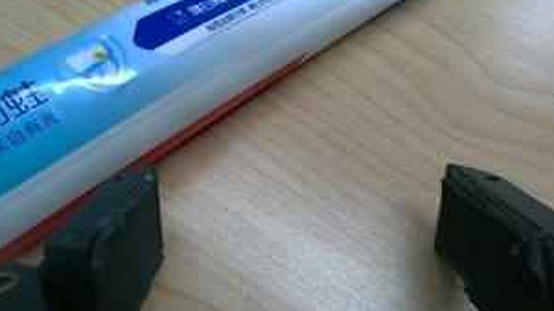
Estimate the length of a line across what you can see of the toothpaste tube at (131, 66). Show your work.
Physical size ~ 3.6 cm
Endpoints: (104, 20), (176, 144)
Size in pixels = sqrt((176 - 104)**2 + (144 - 20)**2) = 143 px
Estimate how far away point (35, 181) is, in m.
0.09
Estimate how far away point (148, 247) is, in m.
0.08
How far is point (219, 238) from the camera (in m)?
0.11
